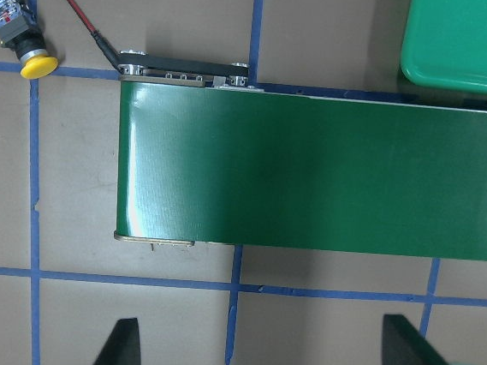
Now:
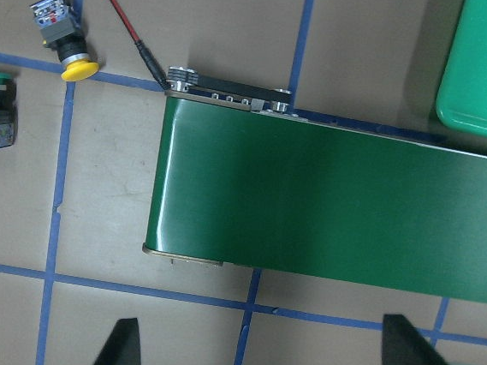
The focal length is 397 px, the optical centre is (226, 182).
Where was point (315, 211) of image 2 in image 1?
[282, 181]
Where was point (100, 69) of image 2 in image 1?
[60, 64]
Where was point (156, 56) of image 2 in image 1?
[113, 45]
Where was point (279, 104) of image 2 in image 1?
[237, 78]
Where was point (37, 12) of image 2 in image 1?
out of view
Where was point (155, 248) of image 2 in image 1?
[127, 234]
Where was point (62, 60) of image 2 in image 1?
[19, 58]
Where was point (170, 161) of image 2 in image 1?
[131, 145]
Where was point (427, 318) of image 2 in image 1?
[419, 282]
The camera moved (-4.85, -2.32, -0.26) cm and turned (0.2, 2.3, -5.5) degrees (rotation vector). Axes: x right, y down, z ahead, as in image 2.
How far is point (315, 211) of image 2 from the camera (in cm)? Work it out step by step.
In image 1: (282, 181)
Lens distortion: small
Corrected for the turn = (282, 181) rotated by (-0.2, -2.3, 5.5) degrees = (266, 187)
Shift in x = 266 - 315 = -49 px
Pixels from centre = 266 - 226 = 40 px
Depth = (focal length · move right - pixels from centre · move ahead) / shift = (397 · (-4.85) - 40 · (-0.26)) / (-49) = (-1925.45 - (-10.4)) / (-49) = -1915.05 / (-49) = 39.1 cm
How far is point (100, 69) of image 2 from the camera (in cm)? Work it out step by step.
In image 1: (60, 64)
Lens distortion: small
Corrected for the turn = (60, 64) rotated by (-0.2, -2.3, 5.5) degrees = (53, 47)
Shift in x = 53 - 100 = -47 px
Pixels from centre = 53 - 226 = -173 px
Depth = (focal length · move right - pixels from centre · move ahead) / shift = (397 · (-4.85) - (-173) · (-0.26)) / (-47) = (-1925.45 - 44.98) / (-47) = -1970.43 / (-47) = 41.9 cm
